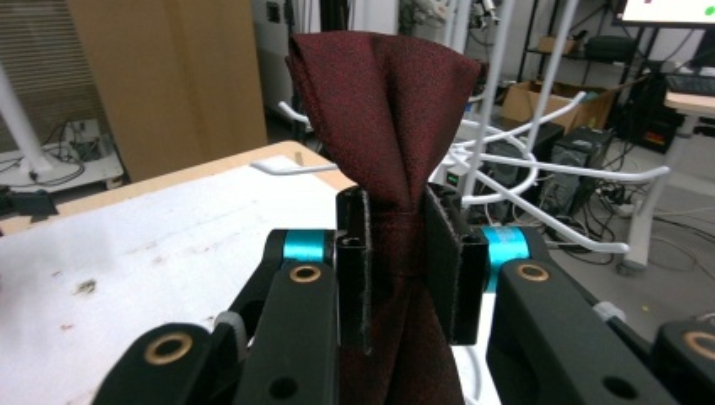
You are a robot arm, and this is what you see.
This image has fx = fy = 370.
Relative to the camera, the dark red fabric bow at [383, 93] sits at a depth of 3.8 inches.
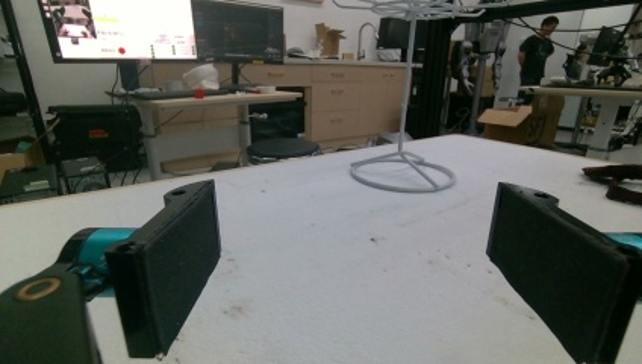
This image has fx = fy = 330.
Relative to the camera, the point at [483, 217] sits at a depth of 14.4 inches.
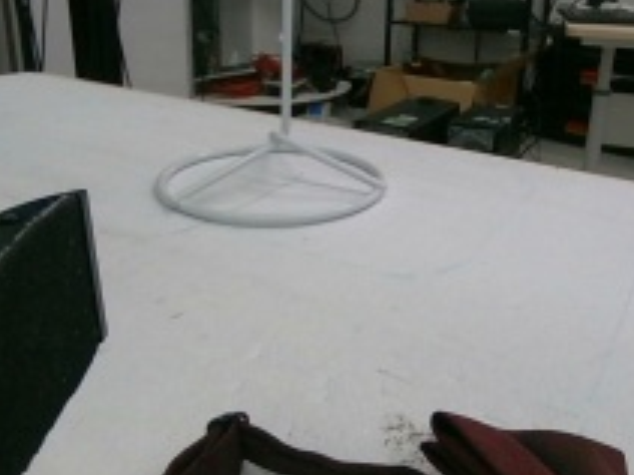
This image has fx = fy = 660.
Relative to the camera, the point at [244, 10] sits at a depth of 127.1 inches.
